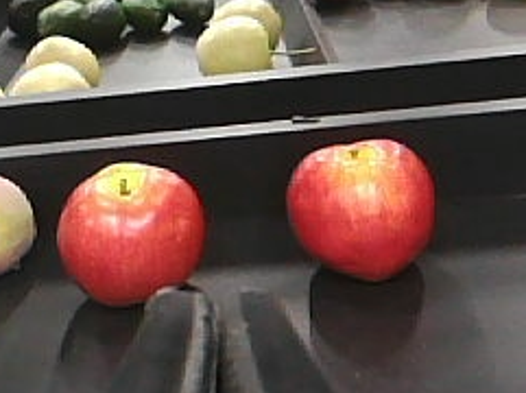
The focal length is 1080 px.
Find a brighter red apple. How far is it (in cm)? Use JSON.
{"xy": [359, 199], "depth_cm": 68.1}
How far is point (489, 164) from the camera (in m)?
0.81
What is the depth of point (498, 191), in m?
0.81
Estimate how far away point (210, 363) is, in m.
0.10
